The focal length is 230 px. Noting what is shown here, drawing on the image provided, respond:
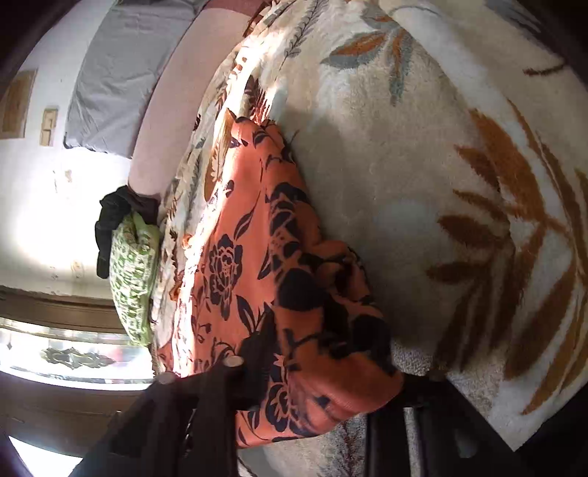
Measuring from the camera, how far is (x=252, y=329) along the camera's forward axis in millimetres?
141

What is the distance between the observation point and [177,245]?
469mm

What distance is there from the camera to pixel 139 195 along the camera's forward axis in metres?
0.578

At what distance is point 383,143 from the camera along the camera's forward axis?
0.335 feet

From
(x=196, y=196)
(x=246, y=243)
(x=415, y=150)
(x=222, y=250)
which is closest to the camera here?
(x=415, y=150)

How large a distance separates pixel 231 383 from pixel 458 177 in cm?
12.0

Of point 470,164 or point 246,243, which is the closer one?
point 470,164

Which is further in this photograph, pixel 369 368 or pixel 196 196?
pixel 196 196

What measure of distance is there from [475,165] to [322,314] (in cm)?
8.9

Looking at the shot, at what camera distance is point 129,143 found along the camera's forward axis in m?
0.524

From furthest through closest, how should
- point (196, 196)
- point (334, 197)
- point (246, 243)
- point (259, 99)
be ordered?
point (196, 196)
point (259, 99)
point (246, 243)
point (334, 197)

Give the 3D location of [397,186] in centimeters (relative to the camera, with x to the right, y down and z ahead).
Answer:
(4.7, -3.4, 9.7)

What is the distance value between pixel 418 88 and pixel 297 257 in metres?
0.114

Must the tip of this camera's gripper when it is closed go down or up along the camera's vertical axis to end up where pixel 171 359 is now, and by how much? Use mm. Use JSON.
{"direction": "down", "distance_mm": 158}

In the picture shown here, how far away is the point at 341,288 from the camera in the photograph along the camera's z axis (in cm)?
9.8

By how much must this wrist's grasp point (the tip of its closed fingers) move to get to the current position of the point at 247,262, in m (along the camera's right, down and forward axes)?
(-0.037, -0.033, 0.028)

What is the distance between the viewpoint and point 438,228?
0.266ft

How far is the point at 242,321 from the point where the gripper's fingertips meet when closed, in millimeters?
47

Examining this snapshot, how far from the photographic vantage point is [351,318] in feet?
0.272

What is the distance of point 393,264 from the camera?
9.7 centimetres

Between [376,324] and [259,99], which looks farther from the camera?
[259,99]

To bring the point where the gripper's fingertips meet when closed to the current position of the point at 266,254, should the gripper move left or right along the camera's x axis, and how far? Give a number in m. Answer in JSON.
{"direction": "left", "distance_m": 0.020}

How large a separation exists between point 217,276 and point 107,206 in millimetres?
730

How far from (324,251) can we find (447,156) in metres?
0.074

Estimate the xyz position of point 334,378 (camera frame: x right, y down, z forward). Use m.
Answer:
(0.011, 0.036, 0.062)

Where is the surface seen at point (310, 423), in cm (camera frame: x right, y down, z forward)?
(0.4, 5.8, 6.4)

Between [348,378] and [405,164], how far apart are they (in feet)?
0.311
